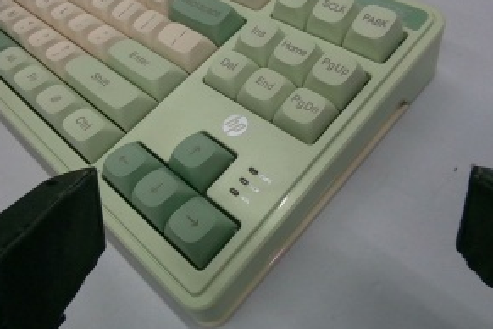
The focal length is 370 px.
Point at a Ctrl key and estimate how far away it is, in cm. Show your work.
Location: (92, 133)
Edge pixels: (74, 147), (102, 118)
Size in pixels = sqrt((102 - 74)**2 + (147 - 118)**2) = 40 px
Actual size ~ 1.6 cm
Depth = focal length * actual size / size in pixels = 370 * 1.6 / 40 = 14.8 cm
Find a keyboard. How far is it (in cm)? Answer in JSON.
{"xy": [209, 73], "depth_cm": 15.3}
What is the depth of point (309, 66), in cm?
14.2
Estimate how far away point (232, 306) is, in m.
0.122
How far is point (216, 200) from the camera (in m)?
0.126
